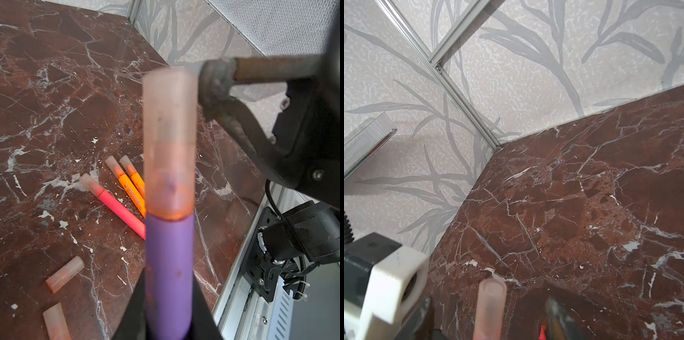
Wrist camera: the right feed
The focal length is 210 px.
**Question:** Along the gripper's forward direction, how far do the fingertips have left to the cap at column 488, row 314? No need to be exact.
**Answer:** 1 cm

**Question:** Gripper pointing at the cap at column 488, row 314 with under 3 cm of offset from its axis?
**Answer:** yes

